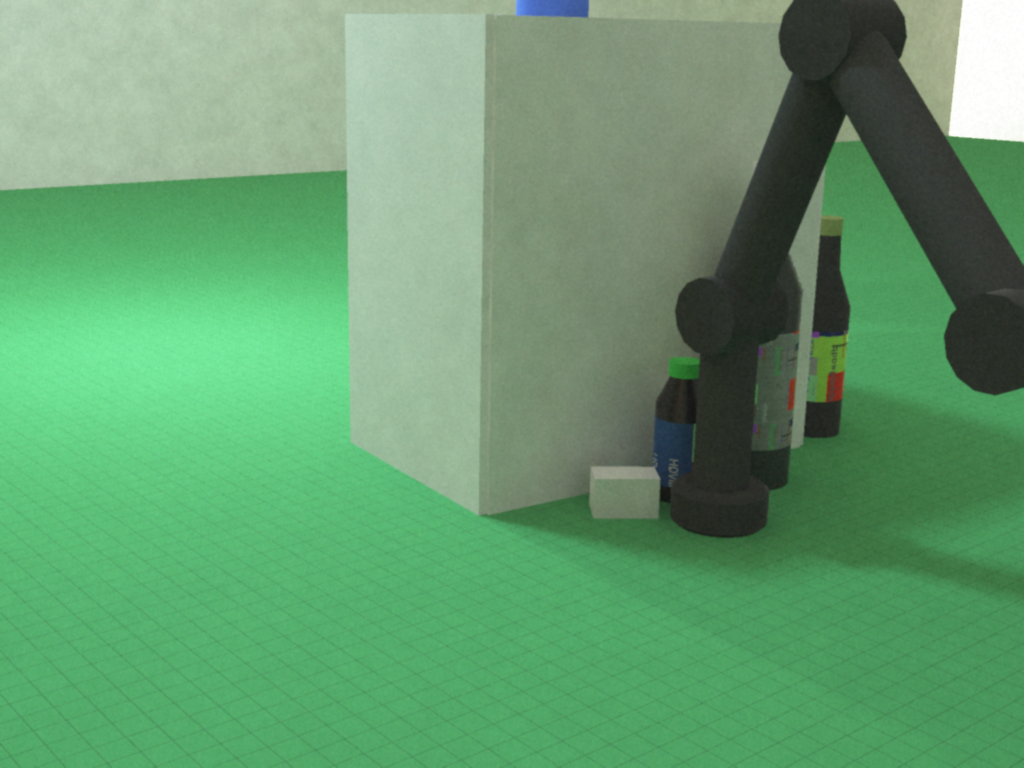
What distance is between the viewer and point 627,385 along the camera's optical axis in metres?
1.198

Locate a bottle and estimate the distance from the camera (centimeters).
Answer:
(827, 336), 135.3 centimeters

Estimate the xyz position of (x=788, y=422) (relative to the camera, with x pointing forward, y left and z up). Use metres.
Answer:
(1.212, -0.258, -0.036)

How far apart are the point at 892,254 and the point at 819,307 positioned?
1.328m

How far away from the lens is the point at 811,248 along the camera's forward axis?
129.3 cm

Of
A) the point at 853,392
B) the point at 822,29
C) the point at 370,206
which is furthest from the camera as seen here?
the point at 853,392

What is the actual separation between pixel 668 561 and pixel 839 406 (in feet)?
1.380

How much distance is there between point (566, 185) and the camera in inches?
43.61

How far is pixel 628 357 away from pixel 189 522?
416 millimetres

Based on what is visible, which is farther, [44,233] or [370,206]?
[44,233]

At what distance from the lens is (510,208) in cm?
108.1

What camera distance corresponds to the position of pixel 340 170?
12.907ft

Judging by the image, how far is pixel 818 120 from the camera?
974 millimetres

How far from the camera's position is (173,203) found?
3121 mm

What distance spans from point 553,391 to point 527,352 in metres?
0.049

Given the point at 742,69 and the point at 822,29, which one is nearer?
the point at 822,29

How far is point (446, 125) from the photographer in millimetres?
1101

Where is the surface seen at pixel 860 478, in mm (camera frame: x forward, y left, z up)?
(1257, -337, -91)
